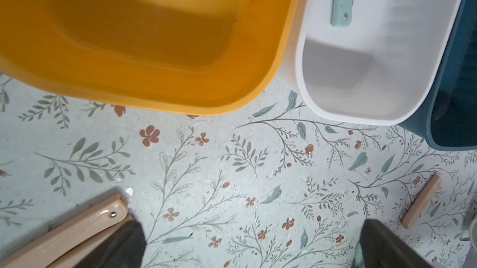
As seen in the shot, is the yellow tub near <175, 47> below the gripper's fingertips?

no

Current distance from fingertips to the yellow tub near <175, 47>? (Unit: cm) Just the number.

14.6

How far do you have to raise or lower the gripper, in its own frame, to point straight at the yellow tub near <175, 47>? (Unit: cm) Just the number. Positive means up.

3.8

